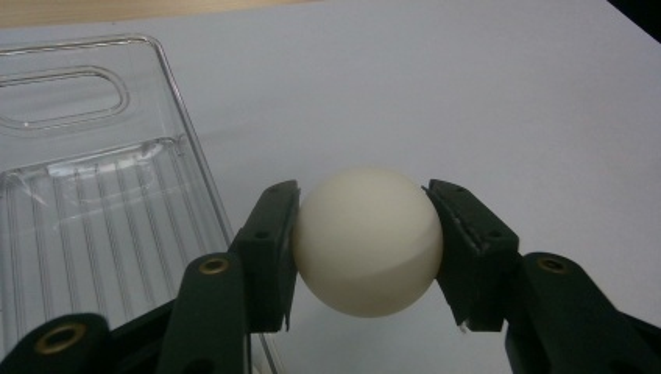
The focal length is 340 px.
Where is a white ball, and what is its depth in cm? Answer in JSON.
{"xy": [368, 232], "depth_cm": 6.8}
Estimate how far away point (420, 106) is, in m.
0.276
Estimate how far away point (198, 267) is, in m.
0.066
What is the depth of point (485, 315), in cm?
6.7
